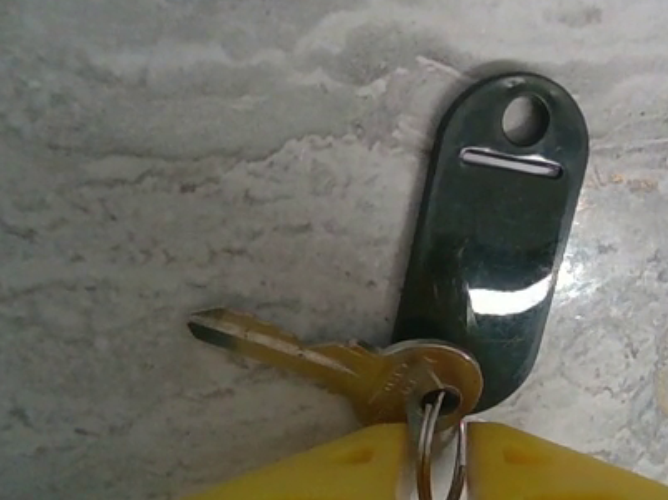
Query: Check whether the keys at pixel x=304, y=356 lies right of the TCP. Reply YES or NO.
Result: NO.
